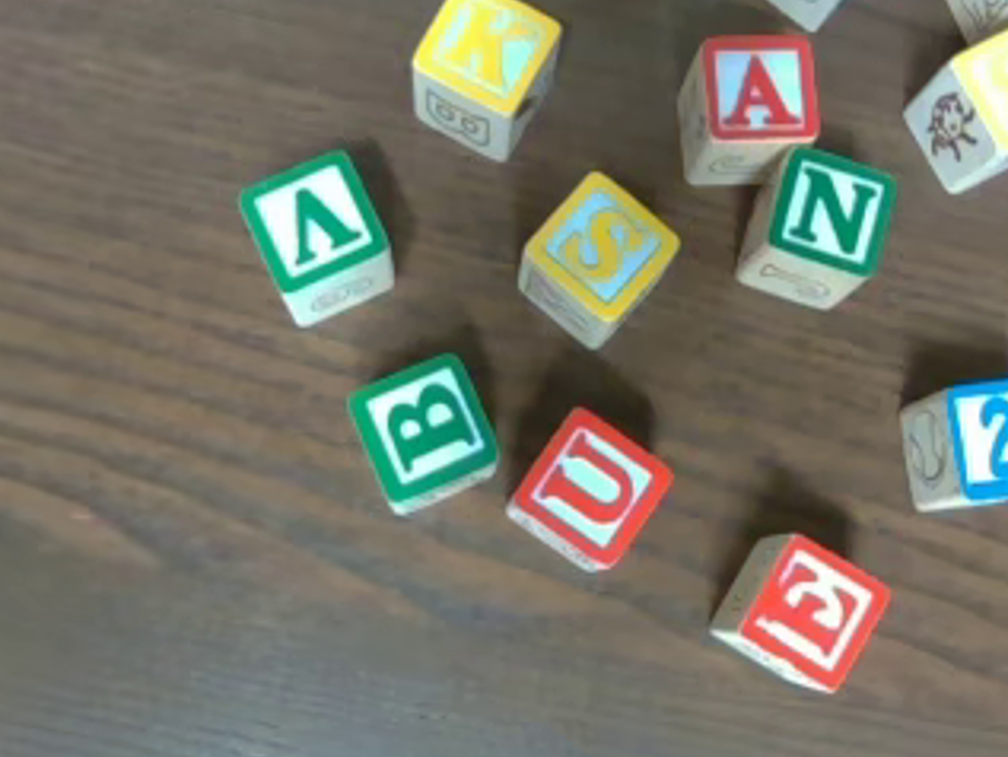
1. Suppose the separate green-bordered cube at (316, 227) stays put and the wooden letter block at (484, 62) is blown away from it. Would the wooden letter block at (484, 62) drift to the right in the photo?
yes
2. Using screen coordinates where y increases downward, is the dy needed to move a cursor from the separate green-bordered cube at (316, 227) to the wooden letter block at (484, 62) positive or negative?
negative
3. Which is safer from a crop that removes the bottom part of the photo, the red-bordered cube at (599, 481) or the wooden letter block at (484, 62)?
the wooden letter block
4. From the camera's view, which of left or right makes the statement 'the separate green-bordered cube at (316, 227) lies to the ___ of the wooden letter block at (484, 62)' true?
left
